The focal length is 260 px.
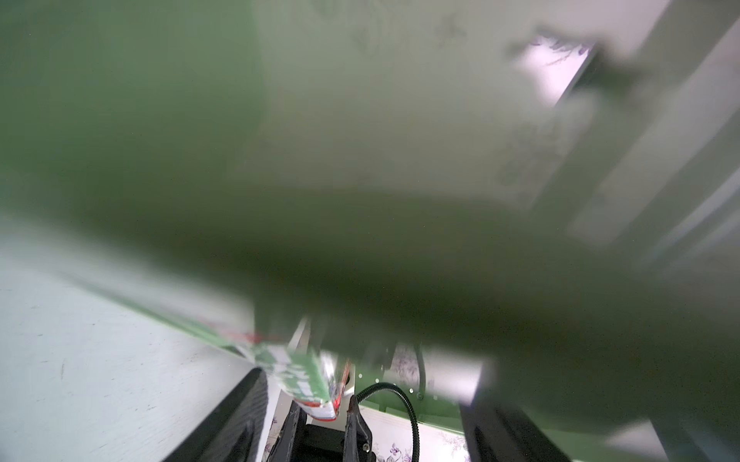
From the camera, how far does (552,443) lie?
5.9 cm

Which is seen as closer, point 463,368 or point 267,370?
point 267,370

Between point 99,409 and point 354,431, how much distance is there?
0.583ft

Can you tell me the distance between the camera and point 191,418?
0.277 meters

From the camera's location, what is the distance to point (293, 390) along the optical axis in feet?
0.383

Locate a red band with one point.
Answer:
(322, 417)

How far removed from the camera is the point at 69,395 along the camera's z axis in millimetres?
153

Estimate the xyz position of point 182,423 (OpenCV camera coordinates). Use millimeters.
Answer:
(-184, 185, 262)

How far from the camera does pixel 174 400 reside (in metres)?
0.245

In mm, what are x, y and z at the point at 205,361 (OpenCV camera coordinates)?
(-173, 136, 282)

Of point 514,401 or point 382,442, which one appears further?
point 382,442

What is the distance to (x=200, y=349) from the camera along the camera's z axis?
26.8 cm

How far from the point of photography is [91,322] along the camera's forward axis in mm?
157

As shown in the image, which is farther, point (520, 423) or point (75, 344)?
point (75, 344)

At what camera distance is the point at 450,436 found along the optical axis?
62.2 cm

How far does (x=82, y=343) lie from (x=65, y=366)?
12 millimetres

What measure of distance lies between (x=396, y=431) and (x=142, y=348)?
0.622 meters

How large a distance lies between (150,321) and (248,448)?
17.6 centimetres
